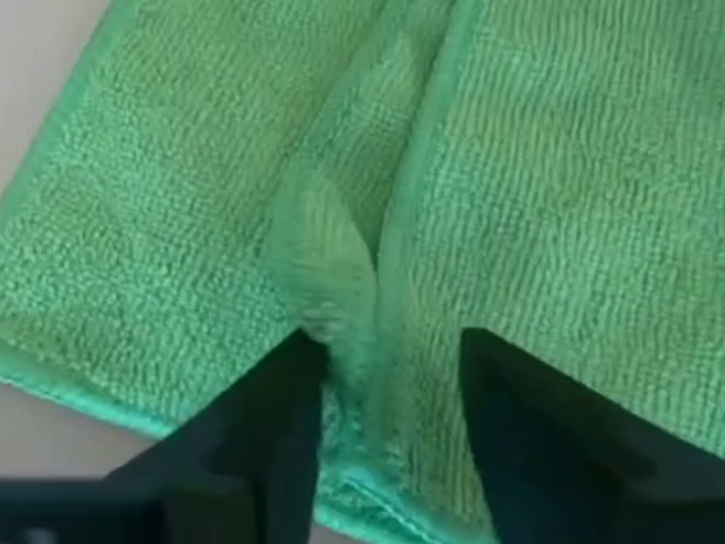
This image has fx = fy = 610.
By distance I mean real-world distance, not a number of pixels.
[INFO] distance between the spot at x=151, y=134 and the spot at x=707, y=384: 0.122 m.
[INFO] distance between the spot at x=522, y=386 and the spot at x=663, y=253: 0.060 m.
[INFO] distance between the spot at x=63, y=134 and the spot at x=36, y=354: 0.047 m.
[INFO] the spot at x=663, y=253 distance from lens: 0.125 m.
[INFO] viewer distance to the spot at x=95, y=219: 0.122 m.
